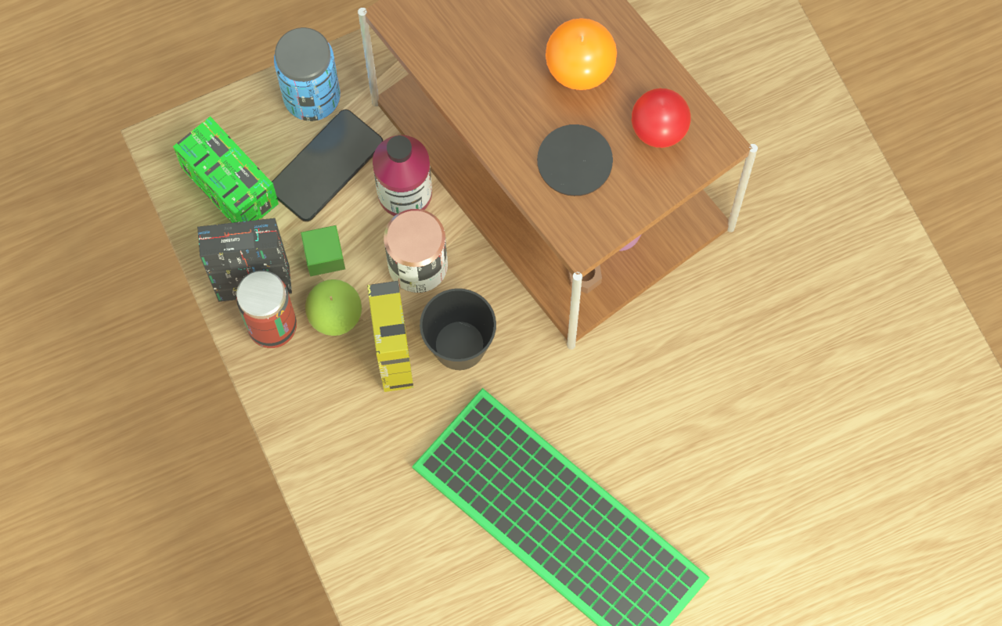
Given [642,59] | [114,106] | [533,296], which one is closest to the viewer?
[642,59]

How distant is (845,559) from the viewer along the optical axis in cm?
266.6

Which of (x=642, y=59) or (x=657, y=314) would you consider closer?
(x=642, y=59)

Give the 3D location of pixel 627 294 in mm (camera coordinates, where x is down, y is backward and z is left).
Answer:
(-23, -2747, -156)

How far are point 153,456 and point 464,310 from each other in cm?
89.0

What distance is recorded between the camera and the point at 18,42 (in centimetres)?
363.8

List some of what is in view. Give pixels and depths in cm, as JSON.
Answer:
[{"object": "ball", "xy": [661, 117], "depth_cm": 247.3}, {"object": "cup", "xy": [458, 327], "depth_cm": 275.0}]

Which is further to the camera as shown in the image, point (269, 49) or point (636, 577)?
point (269, 49)

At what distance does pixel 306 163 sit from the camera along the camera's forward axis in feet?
9.22

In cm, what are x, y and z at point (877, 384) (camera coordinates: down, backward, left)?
(8.8, -273.0, -46.1)

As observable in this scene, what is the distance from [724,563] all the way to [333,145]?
71.7cm

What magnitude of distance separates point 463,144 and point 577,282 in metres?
0.39

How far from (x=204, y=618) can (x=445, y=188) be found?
2.972 ft

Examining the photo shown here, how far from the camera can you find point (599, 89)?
255.2cm

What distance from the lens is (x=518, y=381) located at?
107.60 inches

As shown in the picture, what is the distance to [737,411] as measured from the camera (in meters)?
2.72

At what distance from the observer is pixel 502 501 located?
267.1cm

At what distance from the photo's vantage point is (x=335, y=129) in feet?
9.26
